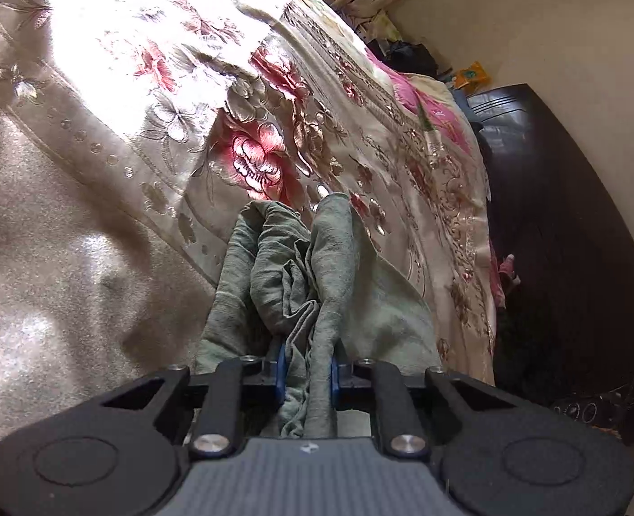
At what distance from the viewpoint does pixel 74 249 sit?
11.1cm

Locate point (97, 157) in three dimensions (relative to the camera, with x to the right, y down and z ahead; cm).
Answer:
(-10.3, -4.9, 12.9)

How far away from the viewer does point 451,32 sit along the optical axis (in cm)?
165.5

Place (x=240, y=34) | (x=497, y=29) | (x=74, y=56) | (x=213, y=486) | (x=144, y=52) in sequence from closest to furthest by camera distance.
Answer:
(x=213, y=486)
(x=74, y=56)
(x=144, y=52)
(x=240, y=34)
(x=497, y=29)

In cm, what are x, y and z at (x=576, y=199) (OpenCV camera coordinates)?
(97.0, -22.2, 96.3)

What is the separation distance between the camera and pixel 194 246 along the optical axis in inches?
6.61

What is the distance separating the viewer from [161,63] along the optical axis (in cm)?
19.6

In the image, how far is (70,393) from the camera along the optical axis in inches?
3.47

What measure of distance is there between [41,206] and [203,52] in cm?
22.3

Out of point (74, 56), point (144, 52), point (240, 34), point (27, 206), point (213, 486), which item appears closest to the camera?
point (213, 486)

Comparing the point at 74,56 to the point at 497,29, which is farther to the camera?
the point at 497,29

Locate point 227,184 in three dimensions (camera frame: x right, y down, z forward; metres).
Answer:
(-0.059, -0.048, 0.213)

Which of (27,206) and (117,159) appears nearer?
(27,206)

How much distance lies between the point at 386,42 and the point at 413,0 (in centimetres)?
50.2

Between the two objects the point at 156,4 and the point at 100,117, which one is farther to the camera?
the point at 156,4

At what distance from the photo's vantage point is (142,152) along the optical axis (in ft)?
0.504

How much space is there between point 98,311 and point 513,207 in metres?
1.295

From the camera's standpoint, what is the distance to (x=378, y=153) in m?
0.588

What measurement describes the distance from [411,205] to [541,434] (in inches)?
24.11

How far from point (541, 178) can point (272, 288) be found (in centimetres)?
132.4

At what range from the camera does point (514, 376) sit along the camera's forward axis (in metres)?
0.637

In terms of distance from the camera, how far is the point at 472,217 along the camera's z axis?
832 millimetres

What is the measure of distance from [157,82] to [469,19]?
2220mm
